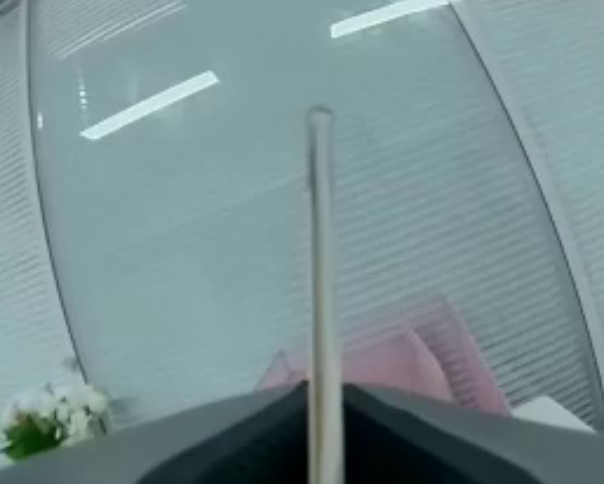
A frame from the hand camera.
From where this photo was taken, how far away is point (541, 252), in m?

About 0.645 m.

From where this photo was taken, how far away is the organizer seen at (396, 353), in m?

About 0.630 m.

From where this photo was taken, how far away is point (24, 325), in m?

About 0.791 m.

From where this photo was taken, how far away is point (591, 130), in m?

About 0.623 m.

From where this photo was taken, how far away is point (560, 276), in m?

About 0.632 m.

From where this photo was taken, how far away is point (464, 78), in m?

About 0.682 m.

